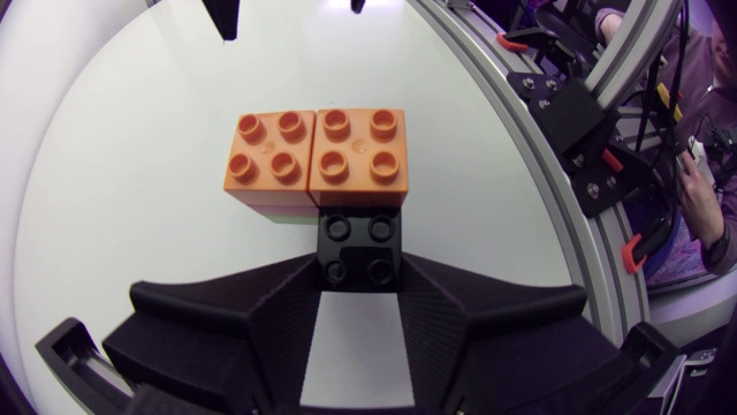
- Judging from the image, how far is point (498, 68) from point (424, 66)? Measure in metres.
- 0.086 m or so.
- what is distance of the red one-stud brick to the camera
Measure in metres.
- I can't spot any red one-stud brick.
